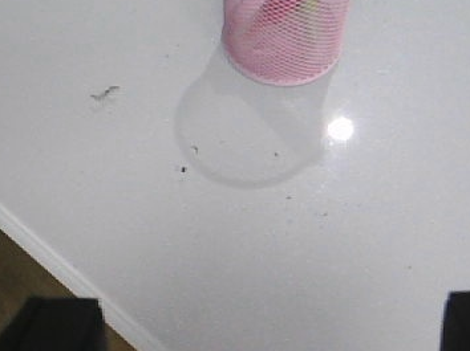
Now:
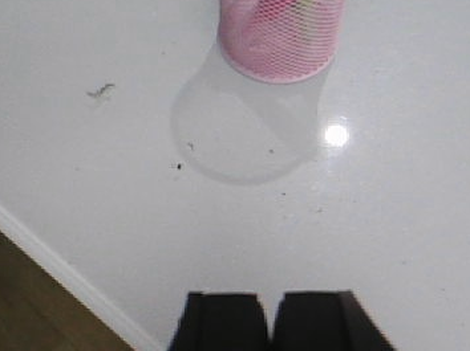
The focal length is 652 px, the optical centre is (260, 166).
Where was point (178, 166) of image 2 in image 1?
[182, 169]
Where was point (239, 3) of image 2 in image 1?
[243, 6]
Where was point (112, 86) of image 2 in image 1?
[116, 89]
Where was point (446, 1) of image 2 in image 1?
[451, 2]
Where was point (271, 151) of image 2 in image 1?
[275, 154]
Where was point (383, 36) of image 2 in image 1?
[387, 38]
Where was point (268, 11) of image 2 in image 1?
[273, 15]
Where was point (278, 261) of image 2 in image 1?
[282, 265]
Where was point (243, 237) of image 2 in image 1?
[247, 241]
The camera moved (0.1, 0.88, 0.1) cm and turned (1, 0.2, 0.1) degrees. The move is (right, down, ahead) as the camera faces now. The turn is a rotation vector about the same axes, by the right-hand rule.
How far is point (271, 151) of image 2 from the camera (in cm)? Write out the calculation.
Same point in image 1: (275, 154)
Lens distortion: small
With the camera's turn undone = (275, 154) rotated by (-1, -0.2, -0.1) degrees = (273, 165)
Parallax in y = 165 - 151 = 14 px
Pixels from centre = 165 - 166 = -1 px
Depth = (focal length * move down - pixels from centre * move ahead) / parallax = (652 * 0.88 - (-1) * 0.1) / 14 = (573.76 - (-0.1)) / 14 = 573.86 / 14 = 41.0 cm
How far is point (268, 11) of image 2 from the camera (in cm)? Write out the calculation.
Same point in image 1: (273, 15)
Lens distortion: small
With the camera's turn undone = (273, 15) rotated by (-1, -0.2, -0.1) degrees = (270, 27)
Parallax in y = 27 - 11 = 16 px
Pixels from centre = 27 - 166 = -139 px
Depth = (focal length * move down - pixels from centre * move ahead) / parallax = (652 * 0.88 - (-139) * 0.1) / 16 = (573.76 - (-13.9)) / 16 = 587.66 / 16 = 36.7 cm
